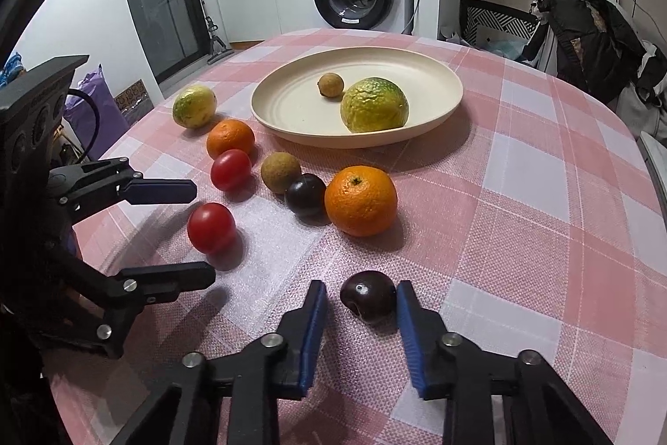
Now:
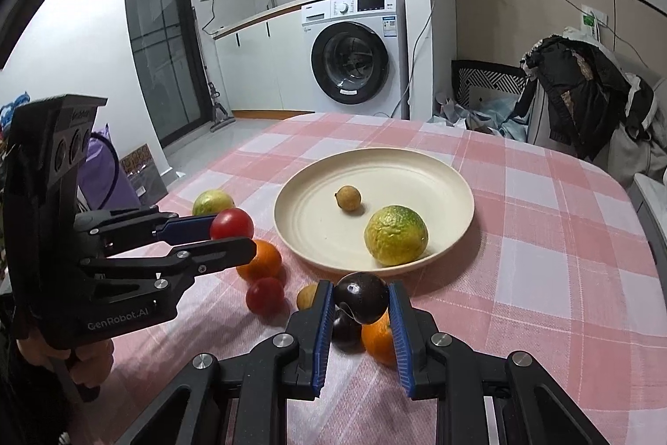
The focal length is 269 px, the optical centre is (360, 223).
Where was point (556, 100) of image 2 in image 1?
[566, 44]
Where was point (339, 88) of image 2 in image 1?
[341, 16]
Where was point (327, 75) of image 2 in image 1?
[328, 4]
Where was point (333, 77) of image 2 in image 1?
[334, 6]
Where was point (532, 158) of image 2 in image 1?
[532, 78]
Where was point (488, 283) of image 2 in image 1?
[476, 168]
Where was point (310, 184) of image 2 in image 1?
[295, 77]
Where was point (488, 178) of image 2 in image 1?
[483, 84]
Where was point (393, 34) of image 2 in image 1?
out of view
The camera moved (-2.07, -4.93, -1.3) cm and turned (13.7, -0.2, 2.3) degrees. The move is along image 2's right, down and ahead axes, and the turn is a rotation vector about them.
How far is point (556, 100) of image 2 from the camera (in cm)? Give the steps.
Match in image 1: (566, 44)
Lens distortion: too large to triangulate
Depth ~ 69.9 cm
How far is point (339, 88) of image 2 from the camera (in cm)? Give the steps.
Match in image 1: (341, 16)
Lens distortion: too large to triangulate
Depth ~ 138.5 cm
